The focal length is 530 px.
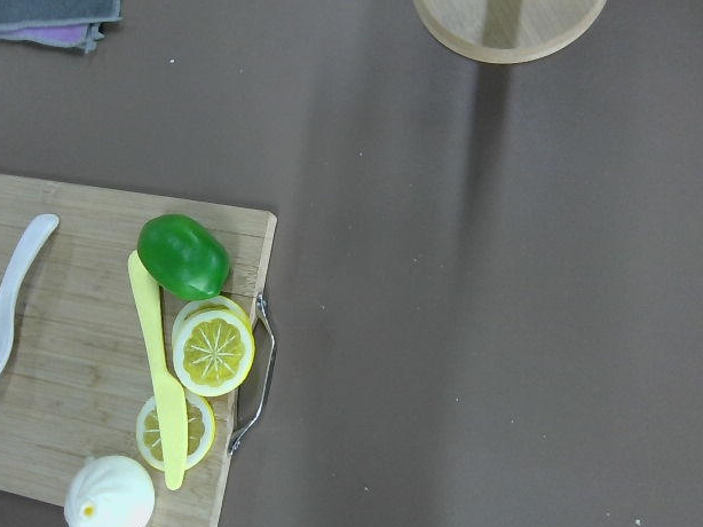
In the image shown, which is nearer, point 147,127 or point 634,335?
point 634,335

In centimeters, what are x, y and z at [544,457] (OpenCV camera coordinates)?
(12.9, 13.0, 35.4)

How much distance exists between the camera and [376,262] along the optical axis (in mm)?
391

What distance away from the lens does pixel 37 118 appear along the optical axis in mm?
454

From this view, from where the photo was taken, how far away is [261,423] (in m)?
0.386

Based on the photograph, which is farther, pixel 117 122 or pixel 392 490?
pixel 117 122

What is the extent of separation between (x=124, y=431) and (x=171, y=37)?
0.318 m

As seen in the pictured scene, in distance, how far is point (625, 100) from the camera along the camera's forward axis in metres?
0.380

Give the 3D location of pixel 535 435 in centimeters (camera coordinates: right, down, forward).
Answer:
(12.4, 11.7, 35.7)

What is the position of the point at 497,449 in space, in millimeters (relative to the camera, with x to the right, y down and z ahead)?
(99, 127, 359)

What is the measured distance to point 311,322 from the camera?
15.44 inches

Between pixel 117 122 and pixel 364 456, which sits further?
pixel 117 122

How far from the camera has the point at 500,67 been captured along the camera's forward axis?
1.308 feet

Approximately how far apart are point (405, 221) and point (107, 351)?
9.57 inches

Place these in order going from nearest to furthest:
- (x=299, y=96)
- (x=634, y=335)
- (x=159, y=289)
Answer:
(x=634, y=335), (x=159, y=289), (x=299, y=96)

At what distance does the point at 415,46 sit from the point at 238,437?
32.2cm

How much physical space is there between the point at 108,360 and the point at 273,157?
0.647 ft

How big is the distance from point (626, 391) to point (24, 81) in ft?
1.769

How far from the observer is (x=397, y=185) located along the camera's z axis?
0.397 metres

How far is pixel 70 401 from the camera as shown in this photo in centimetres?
39.6

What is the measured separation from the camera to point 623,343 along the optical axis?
357mm

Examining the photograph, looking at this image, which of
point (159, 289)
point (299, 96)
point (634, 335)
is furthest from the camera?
point (299, 96)

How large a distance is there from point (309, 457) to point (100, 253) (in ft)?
0.728
